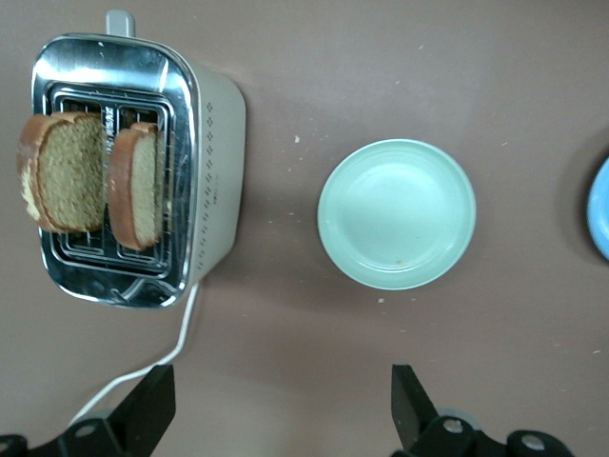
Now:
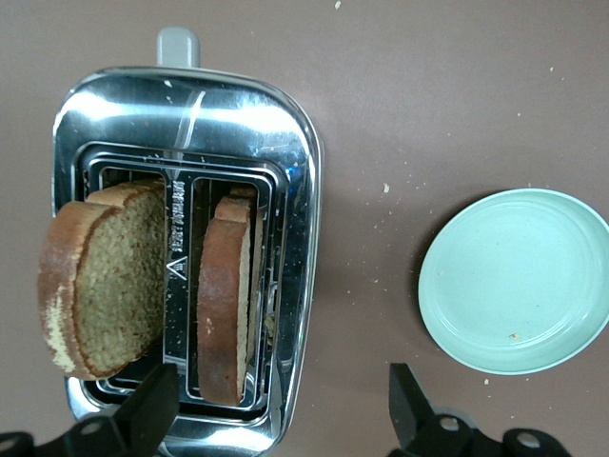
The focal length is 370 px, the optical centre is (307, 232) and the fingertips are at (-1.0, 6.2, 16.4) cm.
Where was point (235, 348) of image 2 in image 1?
[130, 202]
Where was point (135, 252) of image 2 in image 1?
[84, 155]
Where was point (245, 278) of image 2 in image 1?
[149, 169]
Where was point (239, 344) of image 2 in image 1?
[136, 204]
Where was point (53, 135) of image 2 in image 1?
[33, 77]
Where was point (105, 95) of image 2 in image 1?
[63, 51]
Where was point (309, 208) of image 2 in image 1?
[189, 126]
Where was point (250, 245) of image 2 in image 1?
[155, 151]
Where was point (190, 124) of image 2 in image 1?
[115, 70]
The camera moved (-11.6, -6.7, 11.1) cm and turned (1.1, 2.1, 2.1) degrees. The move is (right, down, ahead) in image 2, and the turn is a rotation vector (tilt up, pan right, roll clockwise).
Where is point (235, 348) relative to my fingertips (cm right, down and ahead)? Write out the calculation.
Same point in image 1: (130, 202)
Lens distortion: small
Corrected for the turn = (130, 202) rotated by (-1.1, -2.1, -2.1) degrees = (112, 216)
Shift in y = 216 − 348 = -132 px
Pixels from centre = 216 − 232 = -16 px
Depth = (focal length × move down − pixels from centre × move ahead) ÷ shift = (370 × (-6.7) − (-16) × 11.1) ÷ (-132) = (-2479 − (-177.6)) ÷ (-132) = -2301.4 ÷ (-132) = 17.4 cm
Right of the camera = (x − centre x) × depth ÷ focal length = (235 − 307) × 17.4 ÷ 370 = -3.4 cm
Down from the camera = (y − centre y) × depth ÷ focal length = (348 − 232) × 17.4 ÷ 370 = 5.5 cm
Offset = (right, down, depth) − fingertips = (-3.4, 5.5, 17.4) − (-1.0, 6.2, 16.4) = (-2.4, -0.7, 1.0) cm
If I closed now, would that point be between the fingertips? maybe
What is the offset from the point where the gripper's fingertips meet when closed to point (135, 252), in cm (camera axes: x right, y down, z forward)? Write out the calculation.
Same point in image 1: (84, 155)
Lens distortion: small
Corrected for the turn = (84, 155) rotated by (-1.1, -2.1, -2.1) degrees = (63, 169)
Shift in y = 169 − 252 = -83 px
Pixels from centre = 169 − 232 = -63 px
Depth = (focal length × move down − pixels from centre × move ahead) ÷ shift = (370 × (-6.7) − (-63) × 11.1) ÷ (-83) = (-2479 − (-699.3)) ÷ (-83) = -1779.7 ÷ (-83) = 21.4 cm
Right of the camera = (x − centre x) × depth ÷ focal length = (135 − 307) × 21.4 ÷ 370 = -9.9 cm
Down from the camera = (y − centre y) × depth ÷ focal length = (252 − 232) × 21.4 ÷ 370 = 1.2 cm
Offset = (right, down, depth) − fingertips = (-9.9, 1.2, 21.4) − (-1.0, 6.2, 16.4) = (-8.9, -5.0, 5.0) cm
If I closed now, would that point be between the fingertips? no
